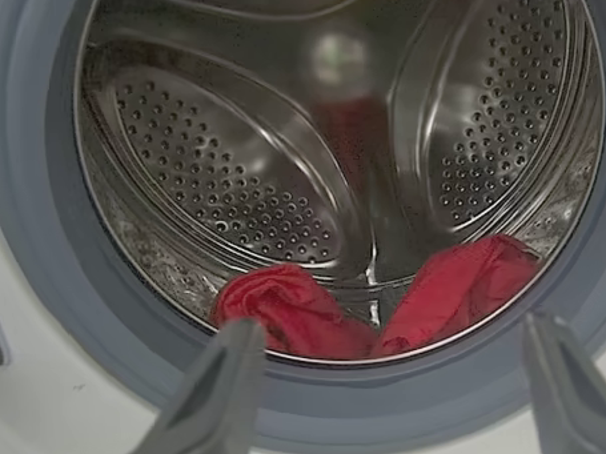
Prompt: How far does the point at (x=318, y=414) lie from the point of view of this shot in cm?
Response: 39.2 cm.

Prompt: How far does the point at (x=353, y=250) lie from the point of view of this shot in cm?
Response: 76.9 cm.

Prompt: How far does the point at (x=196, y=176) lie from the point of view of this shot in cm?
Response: 74.9 cm.

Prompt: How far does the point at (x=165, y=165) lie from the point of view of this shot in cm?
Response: 74.6 cm.

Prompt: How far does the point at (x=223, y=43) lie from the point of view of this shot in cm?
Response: 67.0 cm.

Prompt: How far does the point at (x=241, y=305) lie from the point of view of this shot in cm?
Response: 52.1 cm.

